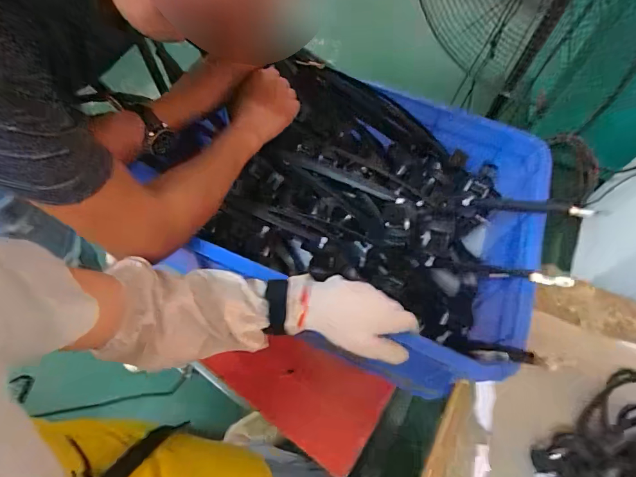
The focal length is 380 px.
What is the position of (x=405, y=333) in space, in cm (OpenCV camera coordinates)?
(9.9, 10.9, 44.3)

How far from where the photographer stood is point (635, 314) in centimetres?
65.2

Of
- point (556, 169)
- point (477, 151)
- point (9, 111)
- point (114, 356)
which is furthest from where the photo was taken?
point (556, 169)

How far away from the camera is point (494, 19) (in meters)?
1.06

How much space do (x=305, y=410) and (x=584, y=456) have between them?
0.36m

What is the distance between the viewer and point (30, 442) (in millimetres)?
226

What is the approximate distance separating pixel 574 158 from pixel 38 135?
1.91m

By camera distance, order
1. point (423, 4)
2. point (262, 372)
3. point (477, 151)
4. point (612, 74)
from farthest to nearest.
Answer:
point (612, 74) > point (423, 4) > point (477, 151) > point (262, 372)

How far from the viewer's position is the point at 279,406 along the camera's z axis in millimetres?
573

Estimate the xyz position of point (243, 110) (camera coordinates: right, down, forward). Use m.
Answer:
(-0.109, -0.185, 0.544)

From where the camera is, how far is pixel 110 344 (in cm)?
36.7

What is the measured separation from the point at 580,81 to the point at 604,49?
0.12m

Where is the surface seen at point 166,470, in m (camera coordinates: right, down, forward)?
(-0.187, 0.286, 0.460)

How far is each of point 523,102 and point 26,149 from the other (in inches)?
56.33

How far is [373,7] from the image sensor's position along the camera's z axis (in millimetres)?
1201

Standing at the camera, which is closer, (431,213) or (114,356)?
(114,356)

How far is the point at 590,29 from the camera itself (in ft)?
4.74

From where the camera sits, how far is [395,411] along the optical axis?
1.11 metres

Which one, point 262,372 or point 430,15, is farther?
point 430,15

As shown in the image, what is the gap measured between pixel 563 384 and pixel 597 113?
1413 mm

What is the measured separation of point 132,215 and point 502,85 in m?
1.25

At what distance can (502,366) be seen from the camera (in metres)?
0.44

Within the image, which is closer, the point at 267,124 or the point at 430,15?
the point at 267,124
